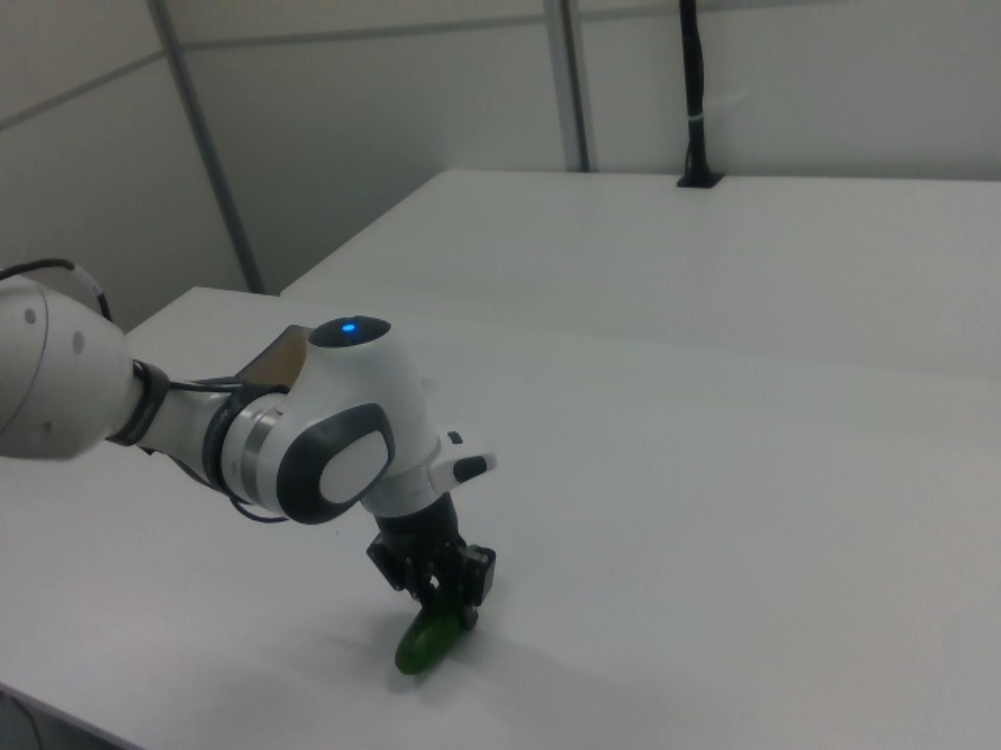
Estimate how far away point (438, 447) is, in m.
0.860
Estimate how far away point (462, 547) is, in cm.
91.2
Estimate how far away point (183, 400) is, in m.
0.772
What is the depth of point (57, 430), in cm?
56.7
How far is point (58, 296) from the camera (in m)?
0.581
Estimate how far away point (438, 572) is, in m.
0.914
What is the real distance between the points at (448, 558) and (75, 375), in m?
0.435
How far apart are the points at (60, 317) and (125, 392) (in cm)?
6.4
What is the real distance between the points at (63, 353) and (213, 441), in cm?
23.2
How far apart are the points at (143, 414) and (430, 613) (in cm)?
38.4
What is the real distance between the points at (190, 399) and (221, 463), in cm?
5.9
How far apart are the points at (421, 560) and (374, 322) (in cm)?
26.1
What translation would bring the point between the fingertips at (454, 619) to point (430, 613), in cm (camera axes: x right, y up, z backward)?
-2.4, 0.7, 0.3
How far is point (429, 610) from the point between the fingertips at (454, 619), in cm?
2.9
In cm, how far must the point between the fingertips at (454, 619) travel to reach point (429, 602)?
3.3
